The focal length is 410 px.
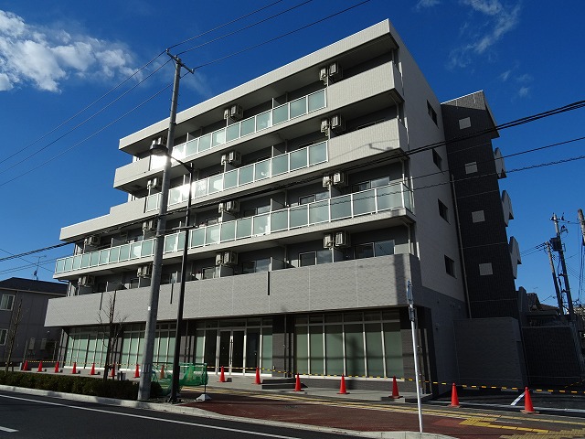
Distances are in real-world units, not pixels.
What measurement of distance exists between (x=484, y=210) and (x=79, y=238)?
2977 centimetres

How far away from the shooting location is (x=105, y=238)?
32.5 meters

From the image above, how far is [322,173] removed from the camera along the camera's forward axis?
20609 millimetres

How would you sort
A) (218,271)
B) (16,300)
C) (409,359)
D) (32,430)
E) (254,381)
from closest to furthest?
(32,430) < (409,359) < (254,381) < (218,271) < (16,300)

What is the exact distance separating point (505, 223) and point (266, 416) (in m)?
18.3

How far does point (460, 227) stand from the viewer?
79.3 feet

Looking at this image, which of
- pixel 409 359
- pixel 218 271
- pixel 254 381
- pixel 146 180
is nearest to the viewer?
pixel 409 359

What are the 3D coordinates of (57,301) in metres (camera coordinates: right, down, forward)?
(-18.16, 6.31, 31.50)

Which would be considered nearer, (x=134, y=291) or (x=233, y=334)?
(x=233, y=334)

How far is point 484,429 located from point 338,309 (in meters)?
8.62

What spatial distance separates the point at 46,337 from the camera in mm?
40656

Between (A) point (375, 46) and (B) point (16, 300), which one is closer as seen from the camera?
(A) point (375, 46)

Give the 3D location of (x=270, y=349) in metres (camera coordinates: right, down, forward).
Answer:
(-1.13, 6.59, 20.66)

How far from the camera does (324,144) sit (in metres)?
20.6

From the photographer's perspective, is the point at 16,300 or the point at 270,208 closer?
the point at 270,208

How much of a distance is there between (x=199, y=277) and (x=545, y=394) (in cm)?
1850

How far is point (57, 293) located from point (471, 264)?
134 feet

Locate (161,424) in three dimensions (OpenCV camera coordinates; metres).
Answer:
(-3.16, 4.94, 9.84)

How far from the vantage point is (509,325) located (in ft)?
61.2

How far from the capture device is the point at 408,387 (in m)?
16.0

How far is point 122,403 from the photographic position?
13.8 metres

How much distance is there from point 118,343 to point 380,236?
64.7 feet

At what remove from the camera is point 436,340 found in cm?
1770
